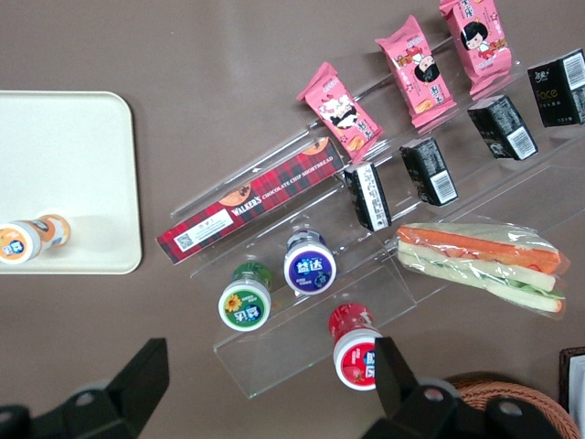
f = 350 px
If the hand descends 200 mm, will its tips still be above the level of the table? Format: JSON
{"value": true}
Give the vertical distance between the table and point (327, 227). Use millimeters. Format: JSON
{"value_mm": 25}
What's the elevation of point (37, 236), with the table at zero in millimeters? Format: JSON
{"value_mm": 69}
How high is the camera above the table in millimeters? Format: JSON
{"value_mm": 522}
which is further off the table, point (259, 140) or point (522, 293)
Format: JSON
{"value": "point (522, 293)"}
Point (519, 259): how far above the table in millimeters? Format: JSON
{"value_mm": 233}
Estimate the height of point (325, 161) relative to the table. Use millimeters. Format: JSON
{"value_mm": 109}
